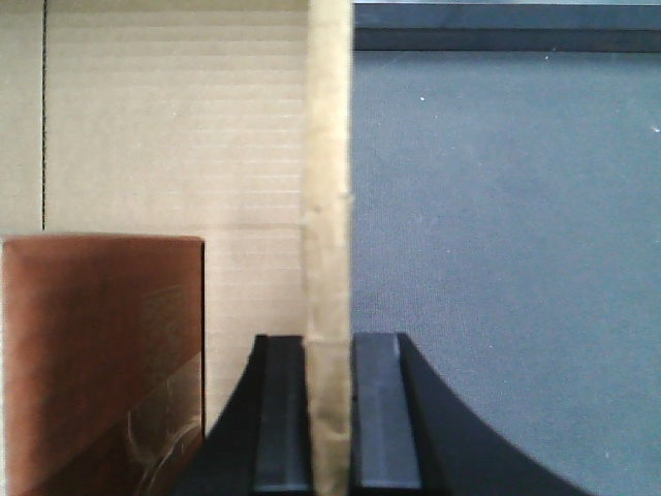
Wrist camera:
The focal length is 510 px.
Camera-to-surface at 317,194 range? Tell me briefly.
Maybe 3.1 inches.

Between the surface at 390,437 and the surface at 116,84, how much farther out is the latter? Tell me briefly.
Approximately 7.5 inches.

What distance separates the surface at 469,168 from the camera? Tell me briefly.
That's 24.5 inches.

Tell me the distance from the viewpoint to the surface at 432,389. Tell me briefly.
Close to 3.5 inches.

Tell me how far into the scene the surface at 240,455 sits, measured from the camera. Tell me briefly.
3.0 inches.

